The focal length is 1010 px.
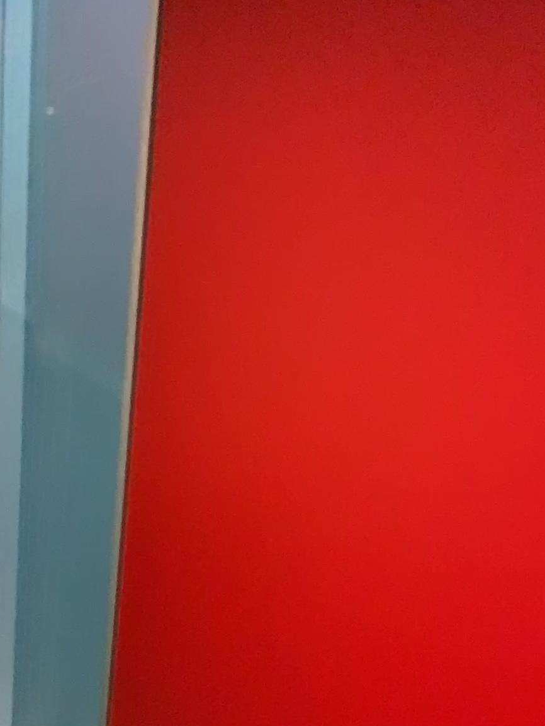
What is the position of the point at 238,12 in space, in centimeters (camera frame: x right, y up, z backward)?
(-3, 30, -90)

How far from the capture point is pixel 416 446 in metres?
0.79

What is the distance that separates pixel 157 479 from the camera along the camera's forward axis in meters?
1.09

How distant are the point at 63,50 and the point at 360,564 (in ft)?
2.85

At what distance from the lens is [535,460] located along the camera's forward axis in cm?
70

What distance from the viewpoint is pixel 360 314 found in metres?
0.82

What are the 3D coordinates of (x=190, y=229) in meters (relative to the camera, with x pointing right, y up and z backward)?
(-0.08, 0.13, -1.00)

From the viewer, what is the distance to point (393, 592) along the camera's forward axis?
0.83 meters

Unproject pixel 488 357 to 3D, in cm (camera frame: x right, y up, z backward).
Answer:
(15, 0, -73)

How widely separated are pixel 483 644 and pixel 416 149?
1.22ft

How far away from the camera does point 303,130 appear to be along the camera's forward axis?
85 cm

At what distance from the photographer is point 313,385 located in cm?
88

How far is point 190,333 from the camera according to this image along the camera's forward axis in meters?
1.02

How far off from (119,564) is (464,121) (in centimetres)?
68

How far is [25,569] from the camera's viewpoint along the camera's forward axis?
5.45 ft
